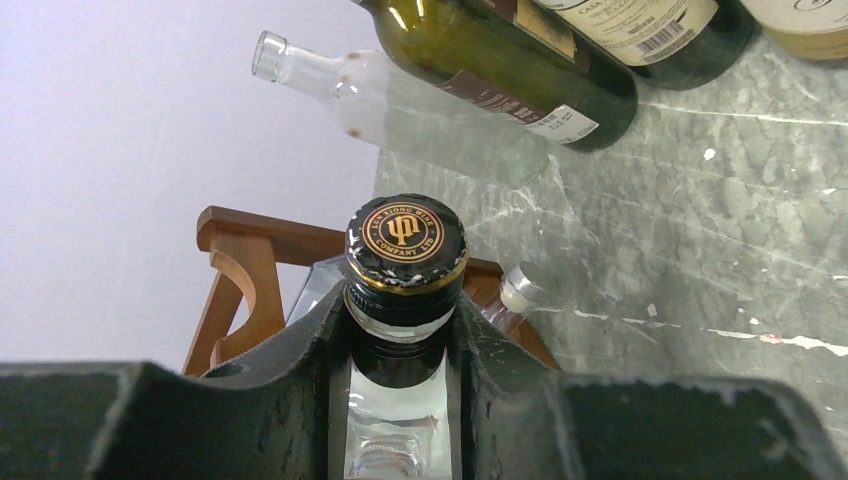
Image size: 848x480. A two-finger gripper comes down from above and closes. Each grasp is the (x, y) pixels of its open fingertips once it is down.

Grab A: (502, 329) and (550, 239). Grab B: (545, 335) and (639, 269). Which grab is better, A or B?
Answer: A

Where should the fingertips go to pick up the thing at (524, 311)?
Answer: [[533, 340], [537, 248]]

